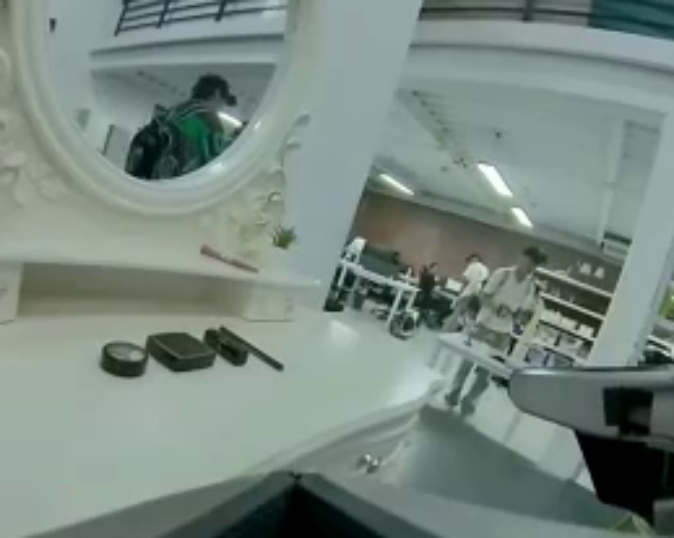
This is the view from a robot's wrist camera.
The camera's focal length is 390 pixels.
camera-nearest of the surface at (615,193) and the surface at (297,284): The surface at (297,284)
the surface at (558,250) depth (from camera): 4848 mm
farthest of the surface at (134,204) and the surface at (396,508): The surface at (134,204)
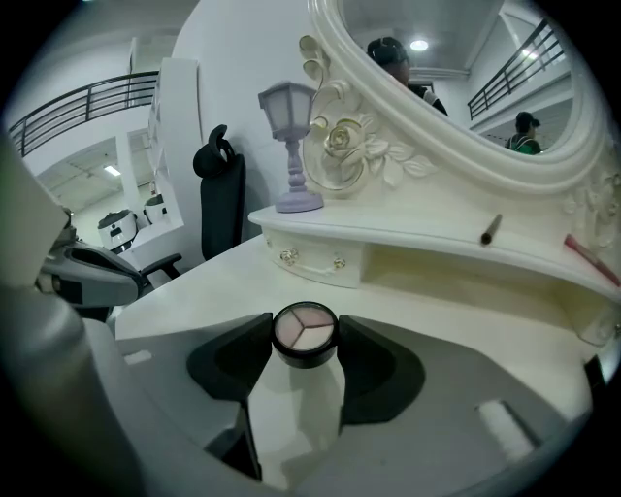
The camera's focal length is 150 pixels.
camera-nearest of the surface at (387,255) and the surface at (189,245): The surface at (387,255)
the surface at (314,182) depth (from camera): 263 mm
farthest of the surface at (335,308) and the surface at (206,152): The surface at (206,152)
